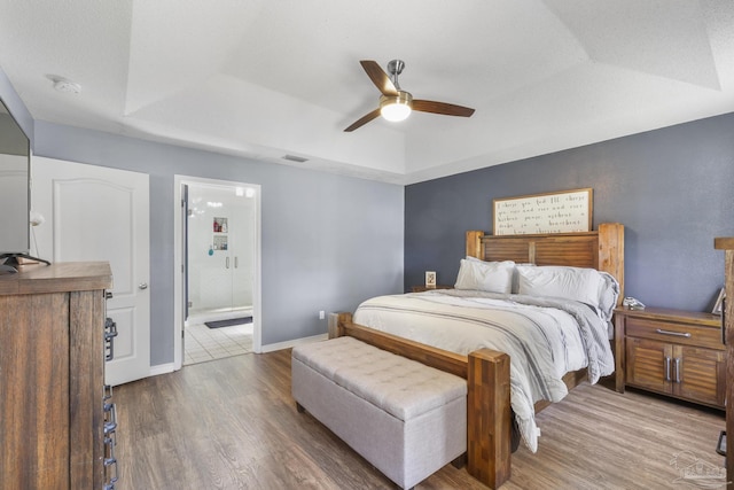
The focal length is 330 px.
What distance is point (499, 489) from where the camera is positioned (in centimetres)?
176

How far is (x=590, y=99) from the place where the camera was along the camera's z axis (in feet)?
9.31

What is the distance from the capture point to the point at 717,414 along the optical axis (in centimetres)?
251

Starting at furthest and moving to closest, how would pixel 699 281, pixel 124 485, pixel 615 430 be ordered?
pixel 699 281 → pixel 615 430 → pixel 124 485

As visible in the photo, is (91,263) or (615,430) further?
(615,430)

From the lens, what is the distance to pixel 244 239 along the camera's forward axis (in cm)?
650

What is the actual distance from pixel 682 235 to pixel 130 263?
5.08 m

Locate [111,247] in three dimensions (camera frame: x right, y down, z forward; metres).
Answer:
(-2.34, 0.02, 3.02)

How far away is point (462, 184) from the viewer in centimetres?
471

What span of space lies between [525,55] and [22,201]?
10.7 ft

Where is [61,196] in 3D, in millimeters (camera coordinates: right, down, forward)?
(-2564, -404, 2758)

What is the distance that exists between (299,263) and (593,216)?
11.3ft

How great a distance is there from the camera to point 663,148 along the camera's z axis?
3.04m

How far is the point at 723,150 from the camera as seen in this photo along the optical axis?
8.98ft

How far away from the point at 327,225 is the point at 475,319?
279 centimetres

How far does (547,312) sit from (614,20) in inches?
77.3

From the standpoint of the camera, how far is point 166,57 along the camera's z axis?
2131mm

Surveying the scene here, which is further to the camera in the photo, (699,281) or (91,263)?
(699,281)

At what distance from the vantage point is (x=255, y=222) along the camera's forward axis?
4.00m

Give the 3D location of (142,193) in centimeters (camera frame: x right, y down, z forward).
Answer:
(-218, -50, 319)

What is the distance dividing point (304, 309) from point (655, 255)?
3.84 metres

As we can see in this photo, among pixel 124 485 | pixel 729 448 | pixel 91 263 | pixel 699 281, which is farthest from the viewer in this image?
pixel 699 281
